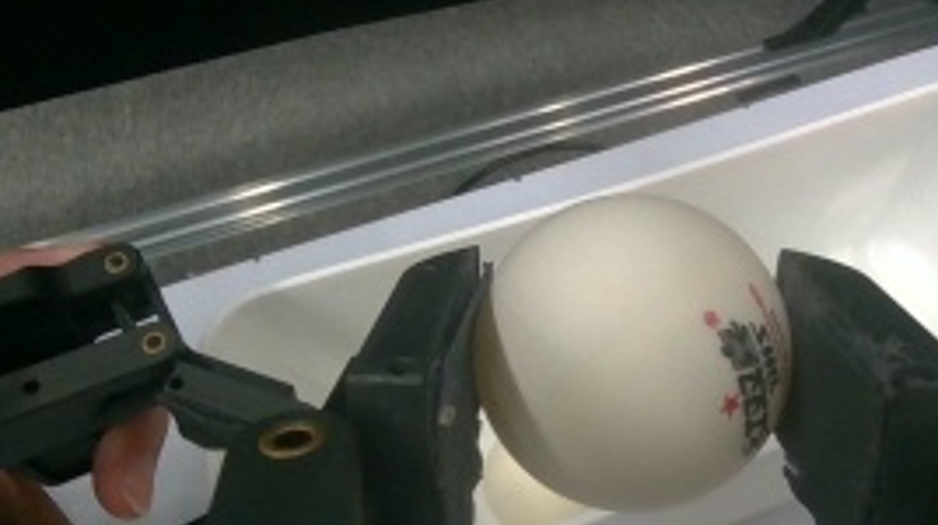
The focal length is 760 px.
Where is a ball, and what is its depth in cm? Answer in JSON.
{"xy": [628, 376], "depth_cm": 7.9}
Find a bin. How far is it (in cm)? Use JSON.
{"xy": [932, 169], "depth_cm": 29.1}
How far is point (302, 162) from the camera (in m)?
1.253
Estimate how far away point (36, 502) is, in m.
0.197
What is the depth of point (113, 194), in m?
1.210
